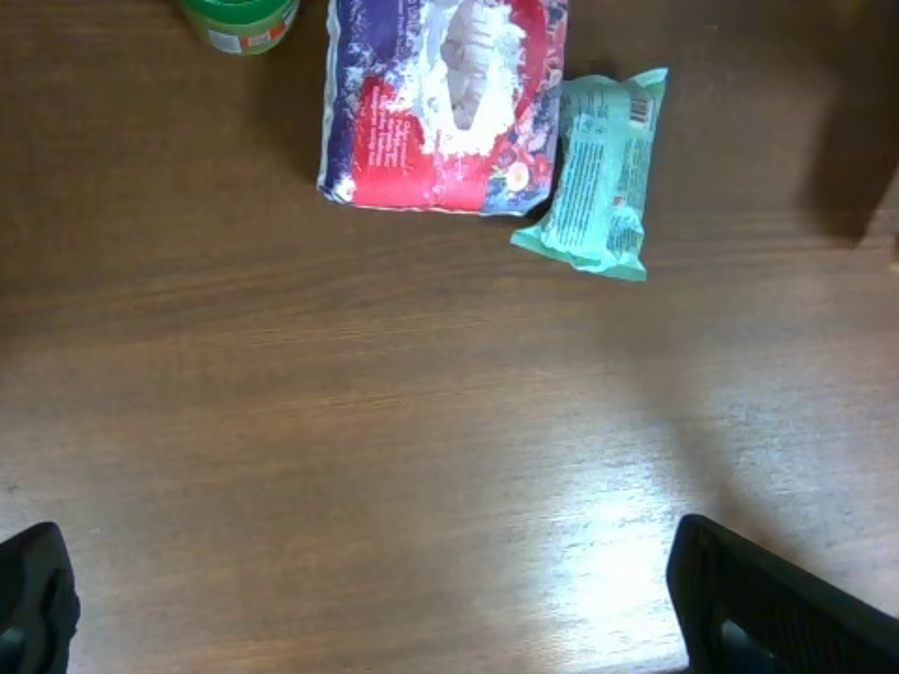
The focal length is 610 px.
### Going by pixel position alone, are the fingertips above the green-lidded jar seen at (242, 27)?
No.

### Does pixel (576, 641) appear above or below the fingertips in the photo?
Below.

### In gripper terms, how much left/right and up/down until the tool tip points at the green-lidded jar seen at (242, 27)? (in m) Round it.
Left by 0.06 metres / up by 0.08 metres.

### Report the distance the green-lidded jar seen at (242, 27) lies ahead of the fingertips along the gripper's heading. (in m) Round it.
Approx. 0.26 metres.

